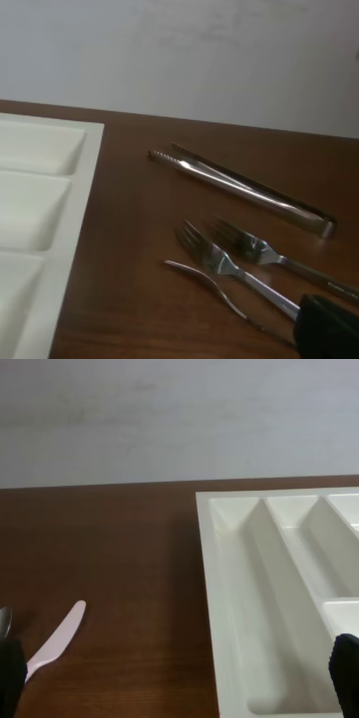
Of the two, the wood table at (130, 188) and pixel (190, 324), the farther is the wood table at (130, 188).
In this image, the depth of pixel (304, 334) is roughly 0.098 m.
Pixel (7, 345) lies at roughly 0.232 m from the camera.
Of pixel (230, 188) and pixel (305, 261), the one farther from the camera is pixel (230, 188).
